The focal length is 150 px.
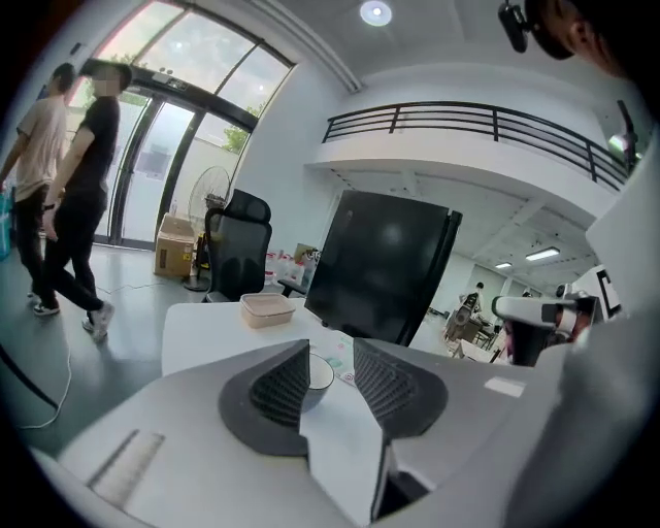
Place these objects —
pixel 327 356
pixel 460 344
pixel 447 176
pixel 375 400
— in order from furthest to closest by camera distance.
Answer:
pixel 447 176 → pixel 460 344 → pixel 327 356 → pixel 375 400

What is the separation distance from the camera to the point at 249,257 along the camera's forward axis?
3.211 ft

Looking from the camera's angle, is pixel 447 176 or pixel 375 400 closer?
pixel 375 400

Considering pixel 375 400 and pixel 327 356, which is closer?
pixel 375 400

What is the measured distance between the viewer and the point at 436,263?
1.135 feet

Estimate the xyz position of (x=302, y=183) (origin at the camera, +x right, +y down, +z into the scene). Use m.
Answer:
(-0.546, -1.655, 2.973)

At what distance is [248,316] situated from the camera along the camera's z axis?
1.243 feet

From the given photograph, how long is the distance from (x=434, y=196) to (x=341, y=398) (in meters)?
3.43

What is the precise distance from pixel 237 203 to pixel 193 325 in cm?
74.7

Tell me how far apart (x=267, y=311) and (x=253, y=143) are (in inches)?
115.63

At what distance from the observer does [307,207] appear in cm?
327.6

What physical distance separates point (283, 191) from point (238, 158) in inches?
39.93

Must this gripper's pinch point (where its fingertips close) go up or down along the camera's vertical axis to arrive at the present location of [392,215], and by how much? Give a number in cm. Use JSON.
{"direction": "up", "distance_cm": 19.1}

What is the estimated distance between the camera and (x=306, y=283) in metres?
3.39

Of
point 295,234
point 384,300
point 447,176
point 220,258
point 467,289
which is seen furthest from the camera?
point 467,289

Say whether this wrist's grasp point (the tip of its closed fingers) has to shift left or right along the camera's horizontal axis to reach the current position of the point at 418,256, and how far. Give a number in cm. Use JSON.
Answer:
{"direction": "right", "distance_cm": 22.2}

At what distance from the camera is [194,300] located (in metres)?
1.31

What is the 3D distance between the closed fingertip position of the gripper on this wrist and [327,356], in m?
0.27

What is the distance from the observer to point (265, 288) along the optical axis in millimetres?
2252

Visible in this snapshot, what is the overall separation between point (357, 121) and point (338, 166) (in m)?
1.07

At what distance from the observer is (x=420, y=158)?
5.016ft

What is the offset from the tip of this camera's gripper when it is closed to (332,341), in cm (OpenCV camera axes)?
(0.1, 15.1, 26.6)

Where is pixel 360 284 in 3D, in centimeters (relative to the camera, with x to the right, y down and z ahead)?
(9.4, 6.3, 45.9)

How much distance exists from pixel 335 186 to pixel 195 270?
3.40 meters

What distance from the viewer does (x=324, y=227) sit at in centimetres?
379.4

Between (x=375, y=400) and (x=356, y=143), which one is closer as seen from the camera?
(x=375, y=400)

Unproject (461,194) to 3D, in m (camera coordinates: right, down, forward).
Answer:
(2.225, -1.159, 2.021)
